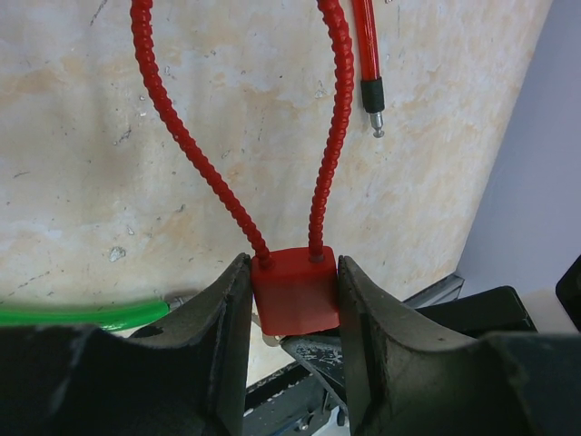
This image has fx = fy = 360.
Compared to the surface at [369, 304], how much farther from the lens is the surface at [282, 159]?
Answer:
0.162 metres
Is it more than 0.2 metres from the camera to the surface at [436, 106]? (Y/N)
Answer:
Y
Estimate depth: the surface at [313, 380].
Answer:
0.410 metres
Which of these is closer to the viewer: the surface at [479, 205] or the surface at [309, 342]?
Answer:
the surface at [309, 342]
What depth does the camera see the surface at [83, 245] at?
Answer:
0.181 metres
